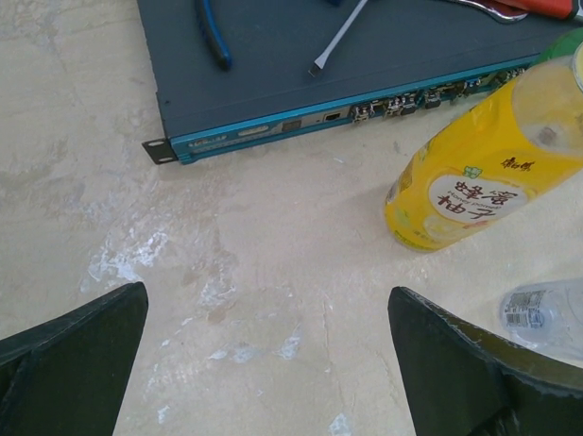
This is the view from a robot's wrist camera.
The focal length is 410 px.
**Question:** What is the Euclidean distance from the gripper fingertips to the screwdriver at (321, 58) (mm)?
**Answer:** 223 mm

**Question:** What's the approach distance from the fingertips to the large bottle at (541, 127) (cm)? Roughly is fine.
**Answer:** 6 cm

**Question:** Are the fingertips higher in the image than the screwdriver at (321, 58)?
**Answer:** no

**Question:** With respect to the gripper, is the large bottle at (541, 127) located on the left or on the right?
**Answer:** right

